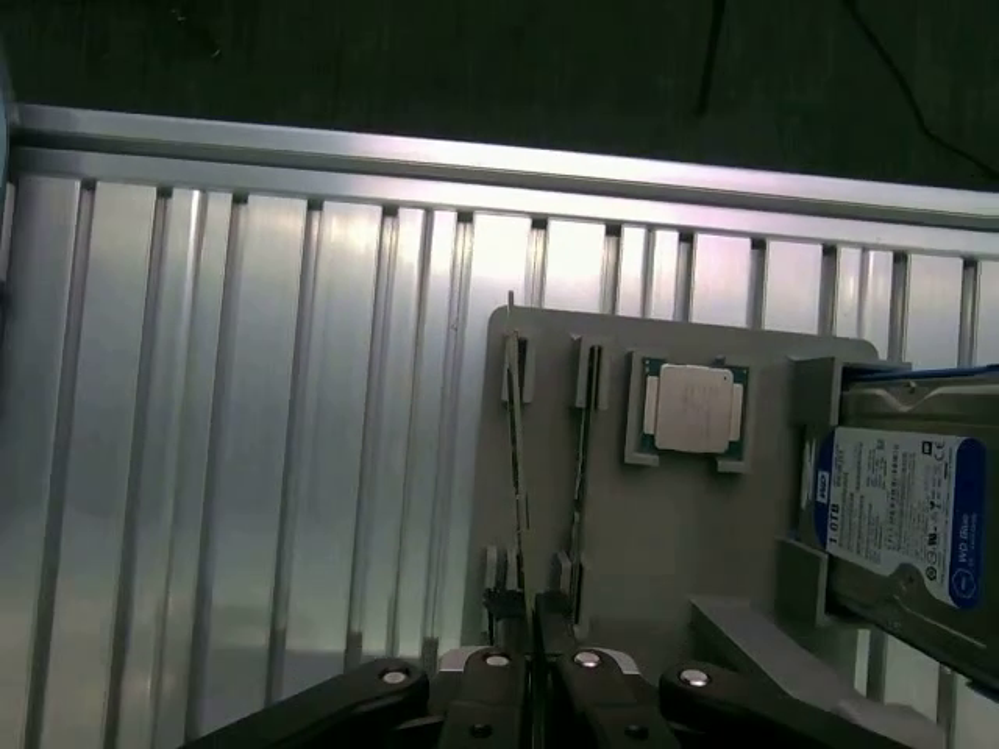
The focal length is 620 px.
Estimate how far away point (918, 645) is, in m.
0.23
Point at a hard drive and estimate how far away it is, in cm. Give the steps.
Location: (903, 500)
Endpoints: (900, 372), (900, 637)
Size in pixels = 637 - 372 = 265 px
True size ~ 10.5 cm
Distance from the camera = focal length * true size / size in pixels = 620 * 10.5 / 265 = 24.6 cm
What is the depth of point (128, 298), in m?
0.32
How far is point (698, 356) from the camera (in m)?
0.32
